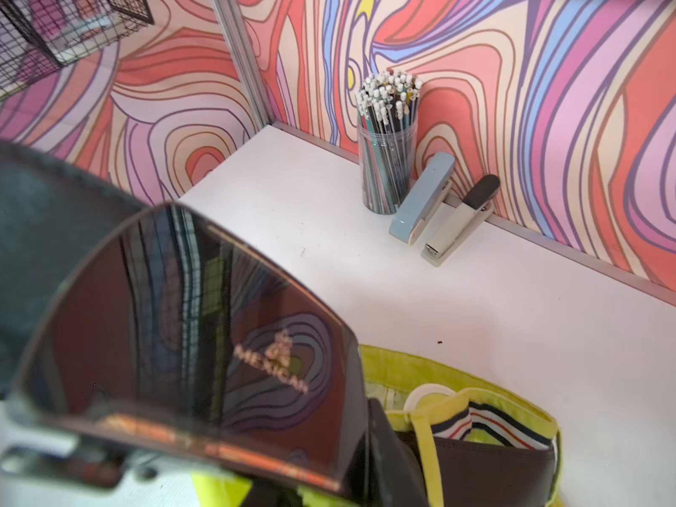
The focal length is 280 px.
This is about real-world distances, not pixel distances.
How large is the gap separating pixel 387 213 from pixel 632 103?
0.313 meters

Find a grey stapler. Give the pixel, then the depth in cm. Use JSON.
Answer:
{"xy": [459, 223], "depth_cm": 42.1}

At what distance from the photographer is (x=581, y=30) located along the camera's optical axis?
289mm

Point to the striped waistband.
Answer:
(501, 427)

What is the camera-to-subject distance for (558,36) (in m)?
0.303

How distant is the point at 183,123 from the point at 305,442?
26.33 inches

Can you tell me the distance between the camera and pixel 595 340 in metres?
0.355

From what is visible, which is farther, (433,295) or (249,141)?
(249,141)

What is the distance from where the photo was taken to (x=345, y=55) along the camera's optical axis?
1.559ft

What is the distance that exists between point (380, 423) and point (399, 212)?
381 mm

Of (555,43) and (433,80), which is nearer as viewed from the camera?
(555,43)

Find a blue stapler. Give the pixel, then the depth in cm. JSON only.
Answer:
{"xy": [424, 197], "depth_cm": 43.5}

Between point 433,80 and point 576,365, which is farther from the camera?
point 433,80

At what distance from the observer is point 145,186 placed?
0.579 metres

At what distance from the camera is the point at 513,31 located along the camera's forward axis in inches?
12.71

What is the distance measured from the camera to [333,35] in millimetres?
465

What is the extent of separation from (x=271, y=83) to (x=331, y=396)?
27.59 inches

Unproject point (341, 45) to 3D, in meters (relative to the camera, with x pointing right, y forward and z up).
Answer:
(0.005, 0.468, 0.321)

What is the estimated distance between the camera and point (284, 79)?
0.603m

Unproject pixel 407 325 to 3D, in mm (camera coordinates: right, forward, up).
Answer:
(96, 395, -94)
